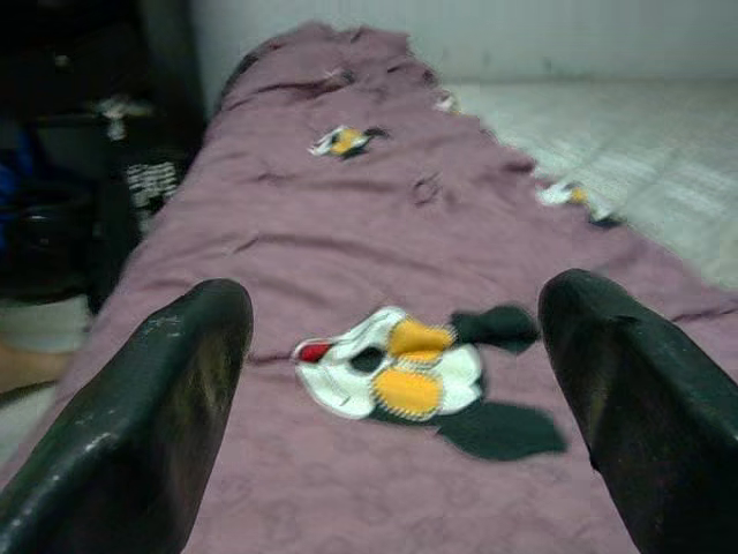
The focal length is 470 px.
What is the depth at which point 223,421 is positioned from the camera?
8.7cm

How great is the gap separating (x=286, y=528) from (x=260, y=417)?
2.20 inches

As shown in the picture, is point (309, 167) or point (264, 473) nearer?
point (264, 473)

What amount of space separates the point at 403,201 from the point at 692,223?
30.6 centimetres

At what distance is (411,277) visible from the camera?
0.336m

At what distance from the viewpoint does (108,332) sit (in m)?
0.318

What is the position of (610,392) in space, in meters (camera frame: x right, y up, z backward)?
(0.038, -0.019, -0.075)

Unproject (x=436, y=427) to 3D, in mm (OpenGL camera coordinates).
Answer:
(31, -72, -224)

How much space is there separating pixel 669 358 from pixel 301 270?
0.294 metres

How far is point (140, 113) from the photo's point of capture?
95.1cm

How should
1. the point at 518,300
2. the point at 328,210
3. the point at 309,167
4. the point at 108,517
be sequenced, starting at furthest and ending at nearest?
the point at 309,167, the point at 328,210, the point at 518,300, the point at 108,517

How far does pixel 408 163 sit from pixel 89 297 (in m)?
0.766

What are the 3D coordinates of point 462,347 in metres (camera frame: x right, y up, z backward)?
(0.052, -0.041, -0.269)

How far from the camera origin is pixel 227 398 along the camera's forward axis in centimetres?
9.0

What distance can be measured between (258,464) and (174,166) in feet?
3.000

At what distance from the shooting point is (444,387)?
0.247m

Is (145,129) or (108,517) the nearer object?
(108,517)

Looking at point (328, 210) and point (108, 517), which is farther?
point (328, 210)

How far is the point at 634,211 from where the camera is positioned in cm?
51.5

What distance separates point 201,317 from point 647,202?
1.907 feet

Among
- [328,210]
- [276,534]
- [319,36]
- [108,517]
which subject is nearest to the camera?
[108,517]

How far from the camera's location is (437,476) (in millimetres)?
197

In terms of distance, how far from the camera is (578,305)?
8.6 cm
